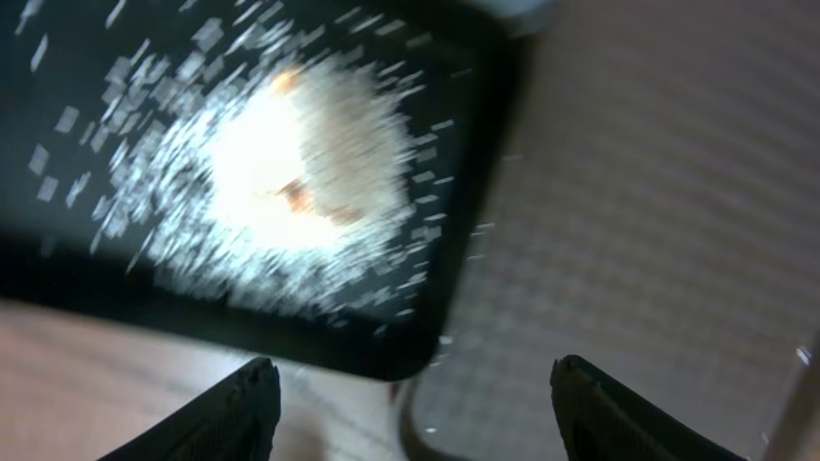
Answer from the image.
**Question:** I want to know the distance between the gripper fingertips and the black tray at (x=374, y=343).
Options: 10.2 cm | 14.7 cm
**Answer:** 14.7 cm

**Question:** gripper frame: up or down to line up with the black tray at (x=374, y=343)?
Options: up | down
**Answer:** down

